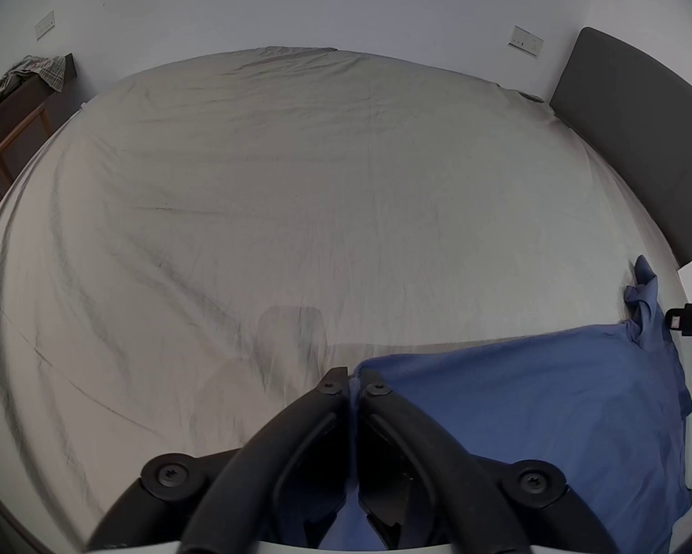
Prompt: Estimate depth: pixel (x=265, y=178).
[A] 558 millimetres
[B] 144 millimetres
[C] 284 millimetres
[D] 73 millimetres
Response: C

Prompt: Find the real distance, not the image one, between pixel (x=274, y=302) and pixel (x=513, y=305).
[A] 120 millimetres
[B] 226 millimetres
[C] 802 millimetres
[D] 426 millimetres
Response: B

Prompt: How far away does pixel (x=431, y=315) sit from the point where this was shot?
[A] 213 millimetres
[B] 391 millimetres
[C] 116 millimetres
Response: A

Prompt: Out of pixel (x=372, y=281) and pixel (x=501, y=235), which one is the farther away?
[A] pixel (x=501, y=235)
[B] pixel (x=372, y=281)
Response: A

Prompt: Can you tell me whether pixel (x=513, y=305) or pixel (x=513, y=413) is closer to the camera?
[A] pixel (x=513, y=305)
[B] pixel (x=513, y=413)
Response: B

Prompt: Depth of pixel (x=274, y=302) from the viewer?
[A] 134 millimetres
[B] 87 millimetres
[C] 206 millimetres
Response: C

